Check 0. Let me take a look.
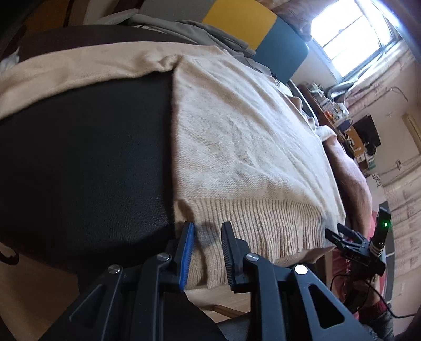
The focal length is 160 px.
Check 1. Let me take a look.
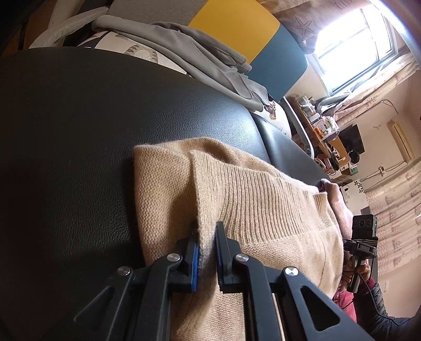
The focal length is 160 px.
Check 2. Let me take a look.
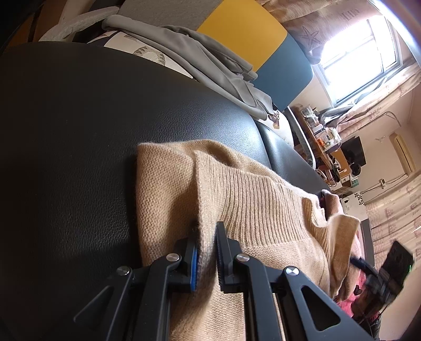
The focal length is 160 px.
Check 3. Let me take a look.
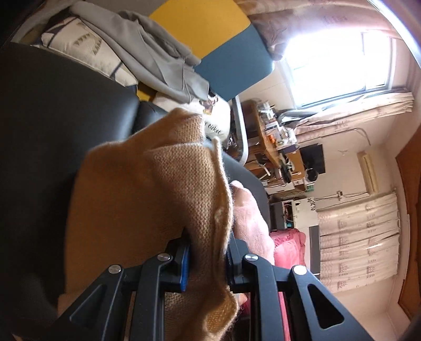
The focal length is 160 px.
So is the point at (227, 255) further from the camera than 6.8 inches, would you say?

no

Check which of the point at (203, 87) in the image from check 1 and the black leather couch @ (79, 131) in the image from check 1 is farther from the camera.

the point at (203, 87) in the image from check 1

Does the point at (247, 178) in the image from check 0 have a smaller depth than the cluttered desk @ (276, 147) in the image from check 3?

yes

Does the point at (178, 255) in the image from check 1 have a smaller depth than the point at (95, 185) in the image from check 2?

yes

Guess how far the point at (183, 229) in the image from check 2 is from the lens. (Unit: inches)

~4.5 inches

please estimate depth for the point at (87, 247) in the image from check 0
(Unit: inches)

~3.4 inches

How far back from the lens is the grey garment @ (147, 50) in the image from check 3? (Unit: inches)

~17.9 inches

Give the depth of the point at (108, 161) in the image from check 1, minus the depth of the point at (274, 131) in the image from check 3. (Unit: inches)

-47.5 inches

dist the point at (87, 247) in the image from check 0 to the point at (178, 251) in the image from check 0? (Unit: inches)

~2.7 inches

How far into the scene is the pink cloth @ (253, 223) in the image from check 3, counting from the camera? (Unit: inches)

~21.7 inches

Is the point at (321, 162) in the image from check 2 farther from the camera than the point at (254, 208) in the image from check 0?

yes

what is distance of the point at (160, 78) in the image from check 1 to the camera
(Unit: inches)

~8.0 inches

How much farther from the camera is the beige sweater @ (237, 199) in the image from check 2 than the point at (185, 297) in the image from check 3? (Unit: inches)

2.5 inches

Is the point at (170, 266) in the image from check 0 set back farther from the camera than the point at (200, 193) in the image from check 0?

no

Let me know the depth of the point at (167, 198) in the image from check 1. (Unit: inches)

~4.7 inches

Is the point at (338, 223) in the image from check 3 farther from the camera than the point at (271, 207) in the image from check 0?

yes

